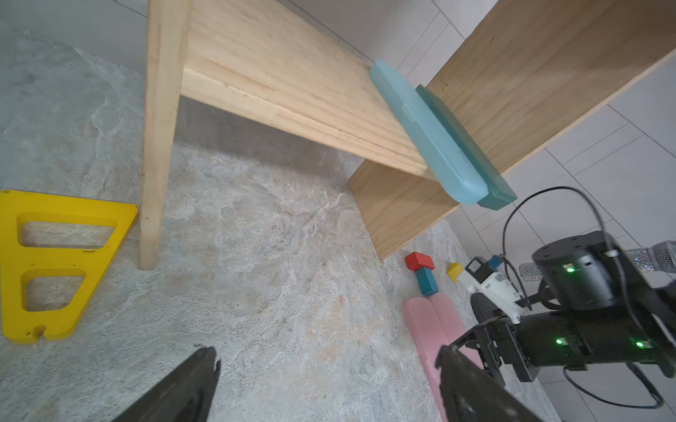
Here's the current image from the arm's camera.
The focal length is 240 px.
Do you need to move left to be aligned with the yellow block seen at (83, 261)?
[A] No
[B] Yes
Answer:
[B]
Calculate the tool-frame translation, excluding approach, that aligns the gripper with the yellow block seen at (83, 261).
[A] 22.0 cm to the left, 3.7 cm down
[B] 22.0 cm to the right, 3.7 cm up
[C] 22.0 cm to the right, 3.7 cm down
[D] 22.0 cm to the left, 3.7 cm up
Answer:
[A]
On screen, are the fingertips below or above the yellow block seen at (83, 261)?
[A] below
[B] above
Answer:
[A]
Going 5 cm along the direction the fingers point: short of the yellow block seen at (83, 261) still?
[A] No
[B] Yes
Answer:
[B]
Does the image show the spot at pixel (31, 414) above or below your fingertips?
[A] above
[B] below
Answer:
[B]
